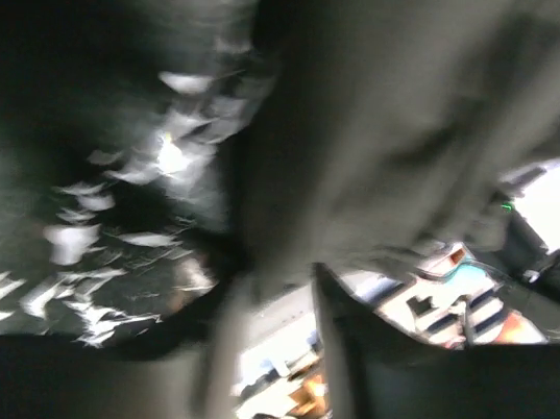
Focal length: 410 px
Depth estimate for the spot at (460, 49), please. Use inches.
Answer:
3.4 inches.
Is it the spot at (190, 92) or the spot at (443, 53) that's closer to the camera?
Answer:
The spot at (190, 92).
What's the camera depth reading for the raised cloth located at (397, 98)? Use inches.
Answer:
3.5 inches.
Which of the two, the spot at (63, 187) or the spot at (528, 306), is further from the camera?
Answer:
The spot at (528, 306).
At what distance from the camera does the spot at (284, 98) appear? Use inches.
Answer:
2.9 inches.
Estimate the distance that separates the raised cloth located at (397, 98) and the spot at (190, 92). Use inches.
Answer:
1.8 inches.
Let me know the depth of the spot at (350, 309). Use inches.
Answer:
3.8 inches.
